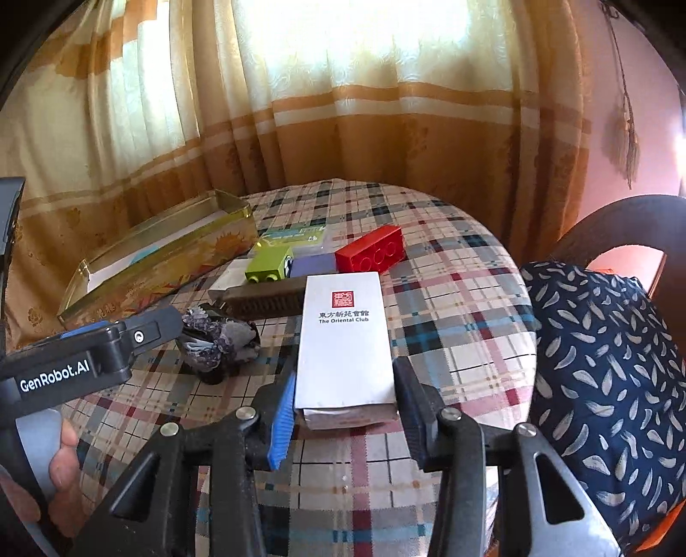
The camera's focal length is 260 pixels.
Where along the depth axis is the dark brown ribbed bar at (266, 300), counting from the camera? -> About 0.191 m.
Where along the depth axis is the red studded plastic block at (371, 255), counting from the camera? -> About 0.211 m.
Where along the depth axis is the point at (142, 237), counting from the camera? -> About 0.347 m.
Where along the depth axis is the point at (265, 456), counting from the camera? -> About 0.062 m.
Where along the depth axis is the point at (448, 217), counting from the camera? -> About 0.282 m.
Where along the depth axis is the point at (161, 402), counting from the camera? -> About 0.143 m.
